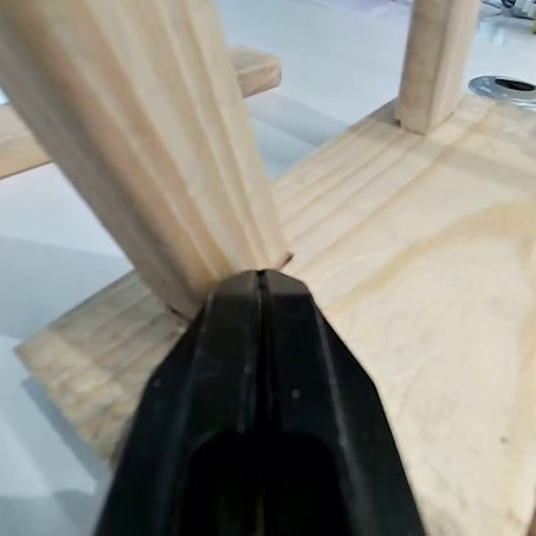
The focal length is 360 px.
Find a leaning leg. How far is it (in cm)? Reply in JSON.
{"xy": [127, 122], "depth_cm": 6.8}
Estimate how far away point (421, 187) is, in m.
0.148
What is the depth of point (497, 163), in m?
0.162
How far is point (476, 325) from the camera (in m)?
0.099
